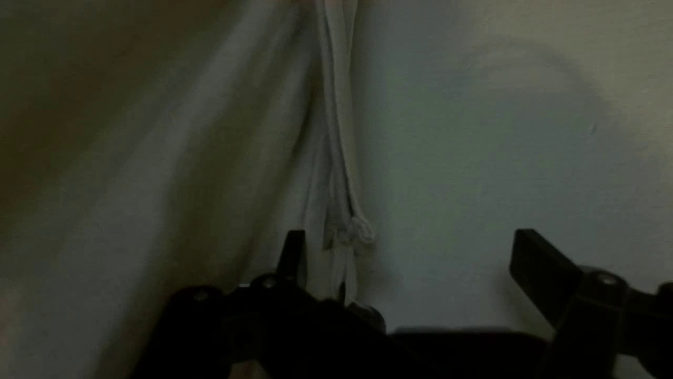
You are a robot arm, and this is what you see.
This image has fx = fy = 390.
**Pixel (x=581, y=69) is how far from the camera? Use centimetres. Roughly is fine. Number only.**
25

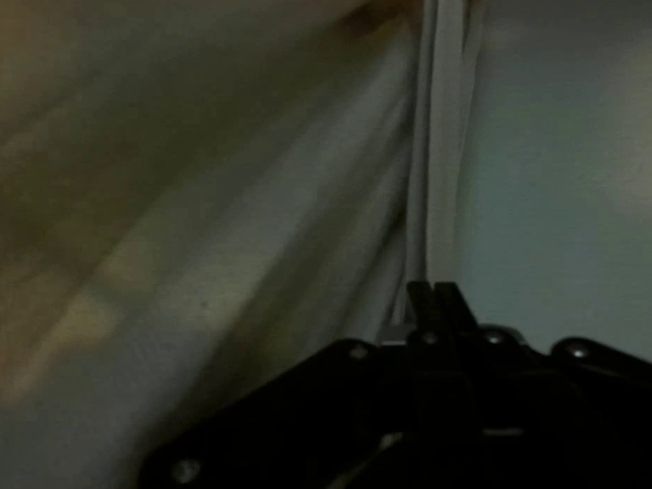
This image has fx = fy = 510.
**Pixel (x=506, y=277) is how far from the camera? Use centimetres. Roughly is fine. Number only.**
28

